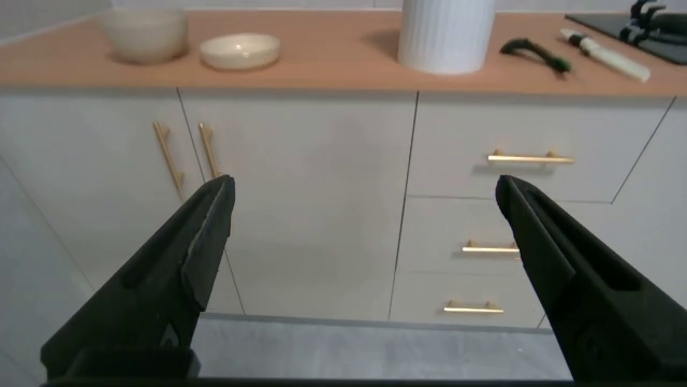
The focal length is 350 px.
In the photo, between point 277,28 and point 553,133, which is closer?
point 553,133

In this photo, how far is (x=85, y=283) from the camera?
2.954 feet

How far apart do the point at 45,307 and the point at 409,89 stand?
0.932 metres

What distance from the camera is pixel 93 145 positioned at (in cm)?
62.7

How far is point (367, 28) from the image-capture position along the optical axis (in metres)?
0.770

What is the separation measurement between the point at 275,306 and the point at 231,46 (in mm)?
627

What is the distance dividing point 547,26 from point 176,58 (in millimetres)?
781

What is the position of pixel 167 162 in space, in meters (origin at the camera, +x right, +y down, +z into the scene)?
(-0.310, -0.057, 0.631)

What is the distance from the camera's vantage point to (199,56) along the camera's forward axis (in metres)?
0.603

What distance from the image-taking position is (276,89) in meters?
0.530

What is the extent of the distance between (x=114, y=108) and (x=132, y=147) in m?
0.079

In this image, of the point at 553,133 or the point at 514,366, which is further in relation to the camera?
the point at 514,366

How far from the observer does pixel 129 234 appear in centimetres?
78.3

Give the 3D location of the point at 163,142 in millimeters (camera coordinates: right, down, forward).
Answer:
(-302, -89, 599)

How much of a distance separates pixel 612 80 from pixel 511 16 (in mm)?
461

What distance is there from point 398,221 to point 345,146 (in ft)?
0.646

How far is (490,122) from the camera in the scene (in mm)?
547

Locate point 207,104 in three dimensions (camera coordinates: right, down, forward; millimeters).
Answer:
(-211, -142, 557)

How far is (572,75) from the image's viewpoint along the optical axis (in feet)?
1.724

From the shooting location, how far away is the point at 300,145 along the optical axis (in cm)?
59.6
